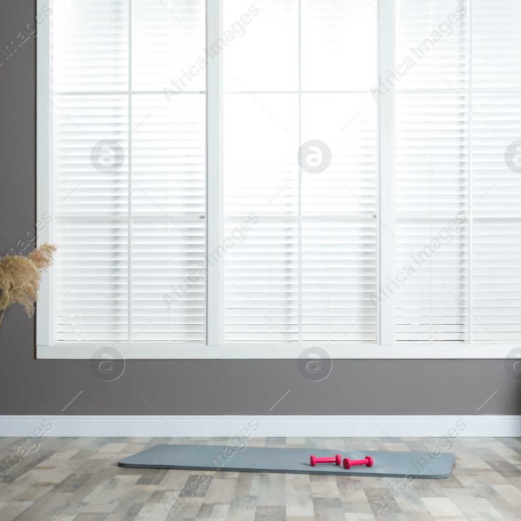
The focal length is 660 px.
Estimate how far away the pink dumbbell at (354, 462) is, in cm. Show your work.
Edge pixels: (342, 463), (373, 461)
True size ≈ 15.4 cm
Size in the image = √((373 - 342)² + (463 - 461)²) = 31 px
Depth = focal length × true size / size in the image = 660 × 15.4 / 31 = 327.9 cm
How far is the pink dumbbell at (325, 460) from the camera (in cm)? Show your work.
Edge pixels: (309, 460), (341, 459)
True size ≈ 15.8 cm
Size in the image = √((341 - 309)² + (460 - 459)²) = 32 px
Depth = focal length × true size / size in the image = 660 × 15.8 / 32 = 325.9 cm
